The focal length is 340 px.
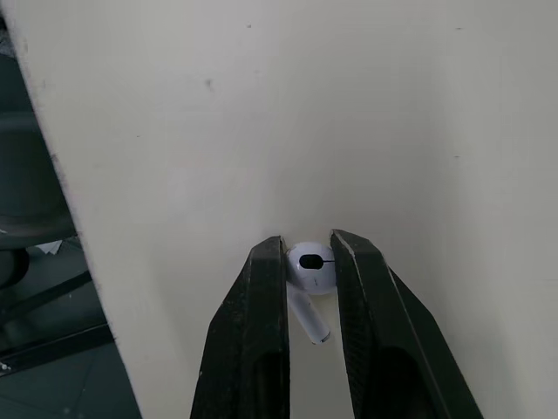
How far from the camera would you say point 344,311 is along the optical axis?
0.260 feet

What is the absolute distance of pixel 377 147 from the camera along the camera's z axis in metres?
0.099

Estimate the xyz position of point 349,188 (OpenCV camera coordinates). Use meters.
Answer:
(0.021, -0.007, 0.101)

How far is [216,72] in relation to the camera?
98mm

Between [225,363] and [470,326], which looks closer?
[225,363]

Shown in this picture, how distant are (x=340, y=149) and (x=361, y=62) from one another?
25mm

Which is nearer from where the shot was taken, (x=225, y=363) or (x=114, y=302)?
(x=225, y=363)

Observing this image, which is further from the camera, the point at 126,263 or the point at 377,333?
the point at 126,263

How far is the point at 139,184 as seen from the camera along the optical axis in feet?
0.336

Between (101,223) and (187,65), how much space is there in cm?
5.4

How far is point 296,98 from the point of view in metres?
0.097

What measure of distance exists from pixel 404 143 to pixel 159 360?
10.1 cm

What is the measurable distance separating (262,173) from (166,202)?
0.100ft

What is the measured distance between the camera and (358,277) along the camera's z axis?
0.238 feet

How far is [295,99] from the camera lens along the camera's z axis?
3.84 inches

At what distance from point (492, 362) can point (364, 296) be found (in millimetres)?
70

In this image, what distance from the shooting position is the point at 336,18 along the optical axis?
94mm

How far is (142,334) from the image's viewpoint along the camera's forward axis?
4.25 inches

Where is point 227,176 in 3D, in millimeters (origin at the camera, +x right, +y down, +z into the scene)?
(-16, -10, 102)

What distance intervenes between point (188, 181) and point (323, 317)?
5.7 cm

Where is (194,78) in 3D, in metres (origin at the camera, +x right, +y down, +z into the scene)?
(-0.024, -0.038, 0.098)
